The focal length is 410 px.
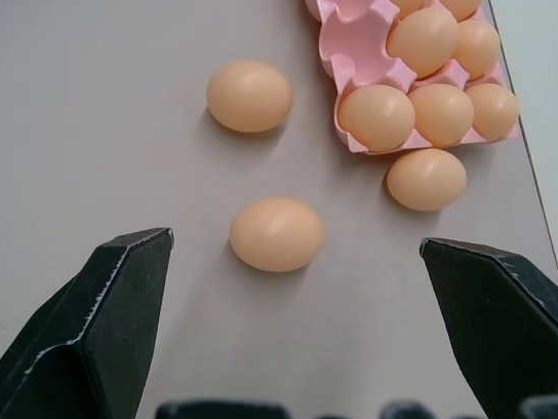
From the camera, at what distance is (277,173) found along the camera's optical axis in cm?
23.5

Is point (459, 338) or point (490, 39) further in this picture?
point (490, 39)

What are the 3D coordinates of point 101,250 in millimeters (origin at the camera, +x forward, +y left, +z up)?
(73, 33, -7)

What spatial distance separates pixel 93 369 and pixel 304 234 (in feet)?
0.463

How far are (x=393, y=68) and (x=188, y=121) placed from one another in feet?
0.421

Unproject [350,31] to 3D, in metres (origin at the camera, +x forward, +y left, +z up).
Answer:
(0.264, -0.046, 0.115)

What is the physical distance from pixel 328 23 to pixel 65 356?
244 millimetres

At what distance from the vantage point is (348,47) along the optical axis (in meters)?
0.265

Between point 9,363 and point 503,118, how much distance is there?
0.290 m

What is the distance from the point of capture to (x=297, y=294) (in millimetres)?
212

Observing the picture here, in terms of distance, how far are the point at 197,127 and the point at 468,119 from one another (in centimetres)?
16.3

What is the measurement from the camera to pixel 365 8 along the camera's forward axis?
26.5cm

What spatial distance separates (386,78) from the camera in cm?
25.0

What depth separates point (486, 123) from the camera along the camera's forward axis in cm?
26.5

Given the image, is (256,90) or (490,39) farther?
(490,39)

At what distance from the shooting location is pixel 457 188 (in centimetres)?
24.4

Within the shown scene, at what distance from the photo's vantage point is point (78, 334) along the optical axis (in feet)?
0.185

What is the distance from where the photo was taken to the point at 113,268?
6.8 cm

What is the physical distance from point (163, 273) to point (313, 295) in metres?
0.129

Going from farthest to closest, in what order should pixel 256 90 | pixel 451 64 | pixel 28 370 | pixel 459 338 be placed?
pixel 451 64 > pixel 256 90 > pixel 459 338 > pixel 28 370

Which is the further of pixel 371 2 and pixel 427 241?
pixel 371 2

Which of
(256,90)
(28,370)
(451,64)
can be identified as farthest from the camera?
(451,64)

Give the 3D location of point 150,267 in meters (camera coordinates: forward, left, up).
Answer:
(0.084, 0.027, -0.012)
